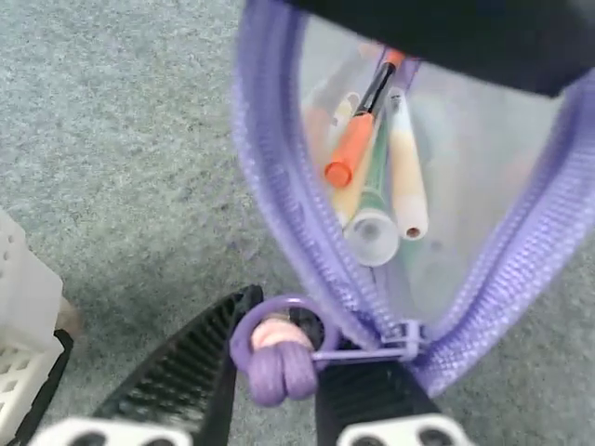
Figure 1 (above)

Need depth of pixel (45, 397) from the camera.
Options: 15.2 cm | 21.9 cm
21.9 cm

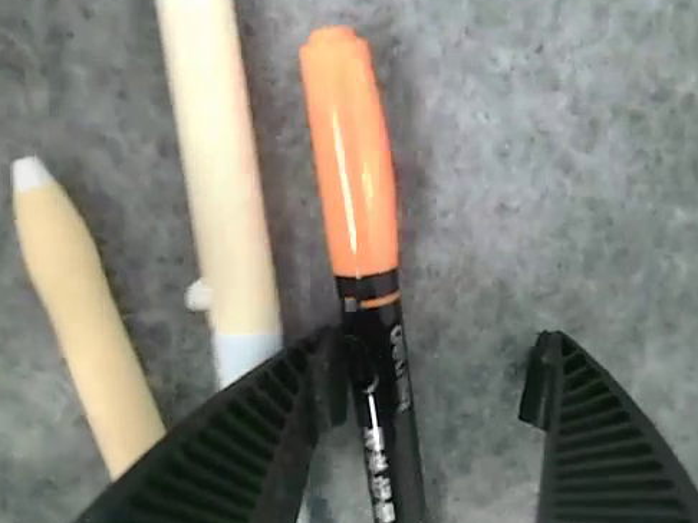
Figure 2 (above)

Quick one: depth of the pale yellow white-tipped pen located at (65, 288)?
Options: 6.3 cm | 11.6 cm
11.6 cm

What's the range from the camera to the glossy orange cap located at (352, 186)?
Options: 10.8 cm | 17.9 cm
10.8 cm

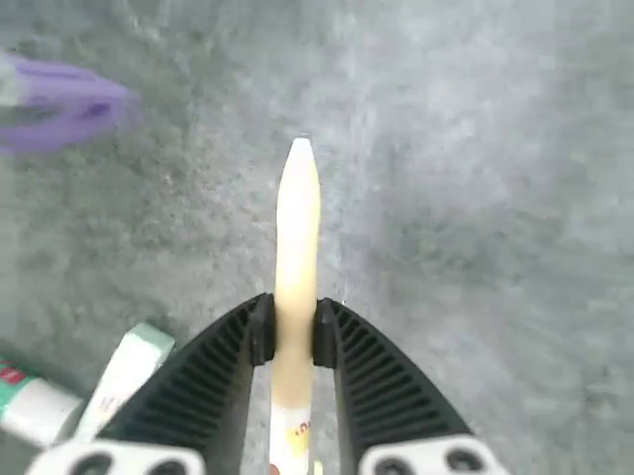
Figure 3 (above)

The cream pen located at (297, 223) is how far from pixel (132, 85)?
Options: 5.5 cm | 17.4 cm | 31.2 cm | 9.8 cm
9.8 cm

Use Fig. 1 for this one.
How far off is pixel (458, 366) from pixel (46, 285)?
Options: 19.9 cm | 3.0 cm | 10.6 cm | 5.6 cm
19.9 cm

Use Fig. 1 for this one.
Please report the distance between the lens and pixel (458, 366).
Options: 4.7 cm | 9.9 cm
9.9 cm

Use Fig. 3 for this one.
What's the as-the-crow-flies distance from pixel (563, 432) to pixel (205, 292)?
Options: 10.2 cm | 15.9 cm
15.9 cm

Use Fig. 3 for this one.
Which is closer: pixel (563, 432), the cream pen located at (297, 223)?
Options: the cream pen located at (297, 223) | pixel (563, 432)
the cream pen located at (297, 223)

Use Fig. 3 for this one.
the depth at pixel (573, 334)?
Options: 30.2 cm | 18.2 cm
18.2 cm

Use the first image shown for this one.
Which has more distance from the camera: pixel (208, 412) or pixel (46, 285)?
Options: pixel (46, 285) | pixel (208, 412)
pixel (46, 285)

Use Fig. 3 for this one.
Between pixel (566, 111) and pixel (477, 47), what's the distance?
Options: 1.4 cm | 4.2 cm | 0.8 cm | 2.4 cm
4.2 cm

